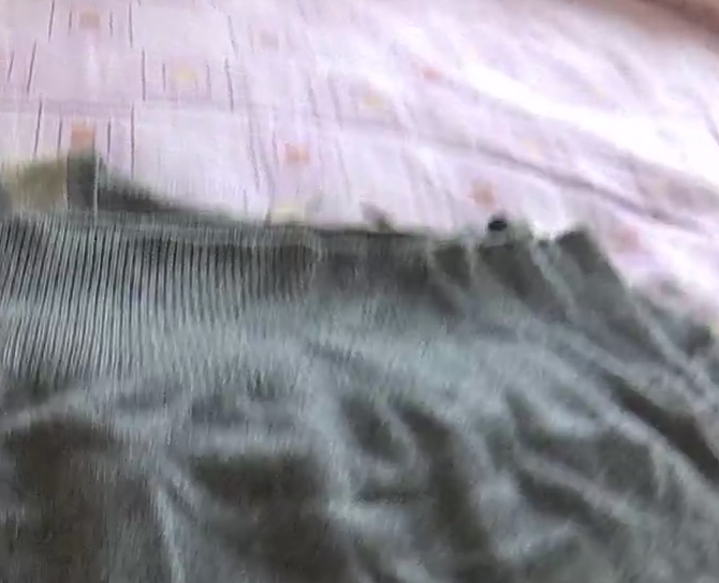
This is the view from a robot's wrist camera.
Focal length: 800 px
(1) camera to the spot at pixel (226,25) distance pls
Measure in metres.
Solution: About 0.364 metres from the camera.
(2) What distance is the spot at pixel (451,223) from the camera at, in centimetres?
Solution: That's 32.3 centimetres.
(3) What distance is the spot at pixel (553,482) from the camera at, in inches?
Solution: I'd estimate 9.1 inches.
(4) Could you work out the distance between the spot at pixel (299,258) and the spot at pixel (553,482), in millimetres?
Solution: Roughly 108 millimetres.
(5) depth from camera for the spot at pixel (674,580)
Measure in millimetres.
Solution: Approximately 229 millimetres.
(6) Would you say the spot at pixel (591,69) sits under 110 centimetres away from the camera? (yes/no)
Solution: yes
